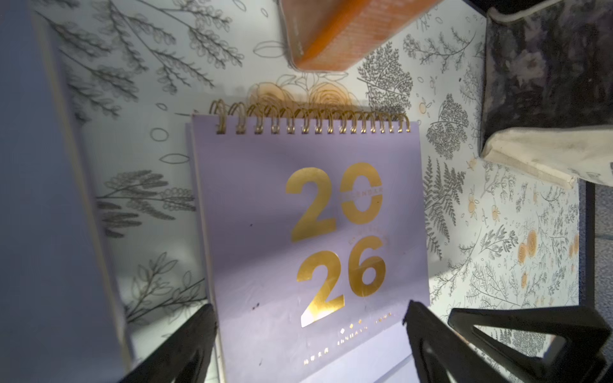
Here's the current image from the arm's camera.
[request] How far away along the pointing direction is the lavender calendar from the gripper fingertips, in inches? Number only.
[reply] 1.8
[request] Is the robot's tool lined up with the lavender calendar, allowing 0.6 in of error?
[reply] No.
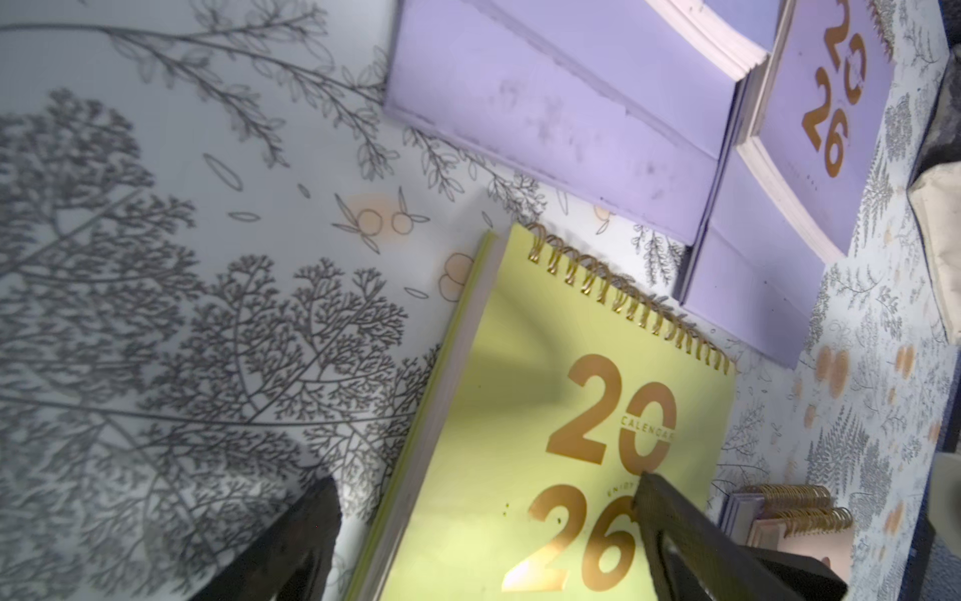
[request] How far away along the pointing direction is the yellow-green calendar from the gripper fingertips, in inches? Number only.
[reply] 1.4
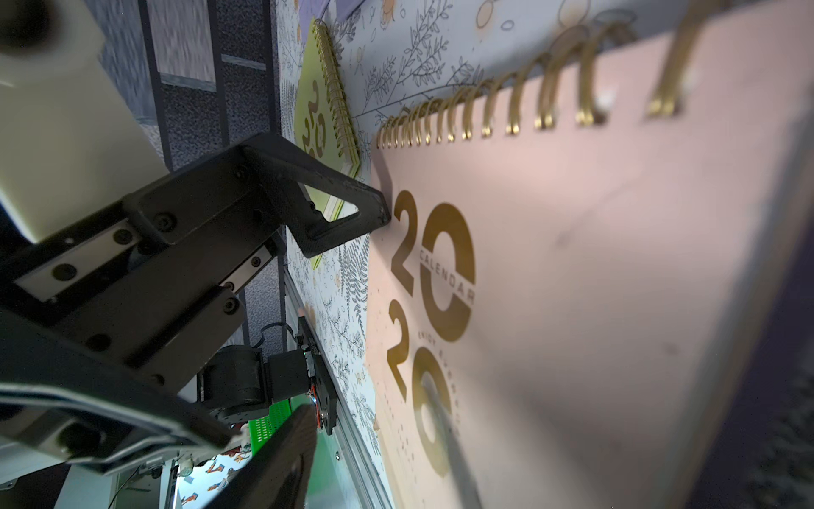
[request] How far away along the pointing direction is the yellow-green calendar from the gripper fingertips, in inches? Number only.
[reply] 8.3
